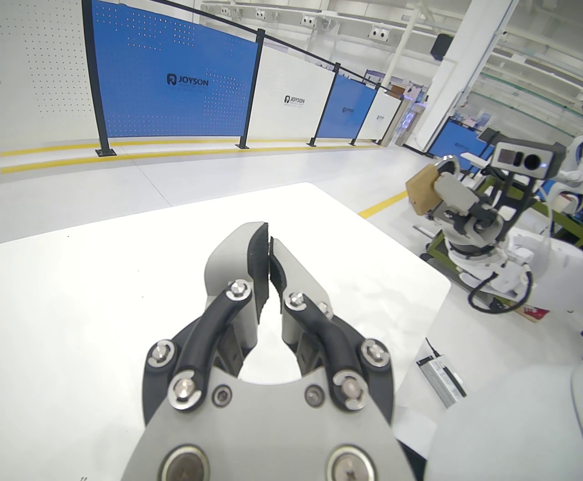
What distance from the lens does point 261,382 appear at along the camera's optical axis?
30.9cm

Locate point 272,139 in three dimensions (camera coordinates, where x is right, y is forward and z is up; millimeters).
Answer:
(-53, 3023, 1454)

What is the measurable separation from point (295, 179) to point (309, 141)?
1.525 metres

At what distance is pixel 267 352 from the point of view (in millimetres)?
344

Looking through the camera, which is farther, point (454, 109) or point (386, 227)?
point (454, 109)

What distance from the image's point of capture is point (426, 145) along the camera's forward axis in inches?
216.95

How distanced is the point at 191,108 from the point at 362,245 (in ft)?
6.973

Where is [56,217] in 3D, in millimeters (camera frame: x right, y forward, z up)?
(-1236, 1148, 144)

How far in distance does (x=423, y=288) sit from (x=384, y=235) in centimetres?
21.6

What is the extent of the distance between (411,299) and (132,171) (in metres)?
1.953

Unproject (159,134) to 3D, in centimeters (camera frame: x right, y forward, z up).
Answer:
(-107.5, 195.9, 100.0)

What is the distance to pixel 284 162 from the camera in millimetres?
2603

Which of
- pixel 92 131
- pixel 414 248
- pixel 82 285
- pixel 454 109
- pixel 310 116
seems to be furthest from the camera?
pixel 454 109

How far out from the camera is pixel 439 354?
46.34 inches

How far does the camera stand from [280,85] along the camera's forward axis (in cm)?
248.1

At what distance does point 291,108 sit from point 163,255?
9.906 ft

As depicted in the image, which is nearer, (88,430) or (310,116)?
(88,430)

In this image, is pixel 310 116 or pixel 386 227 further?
pixel 310 116

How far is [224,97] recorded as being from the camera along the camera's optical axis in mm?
2140

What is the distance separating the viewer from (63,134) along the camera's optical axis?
1.475 metres

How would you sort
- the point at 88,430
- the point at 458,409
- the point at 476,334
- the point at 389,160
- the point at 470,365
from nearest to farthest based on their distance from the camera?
the point at 88,430
the point at 458,409
the point at 470,365
the point at 476,334
the point at 389,160

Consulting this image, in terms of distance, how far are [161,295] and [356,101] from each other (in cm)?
436.8

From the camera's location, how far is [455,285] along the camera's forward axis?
1691 mm
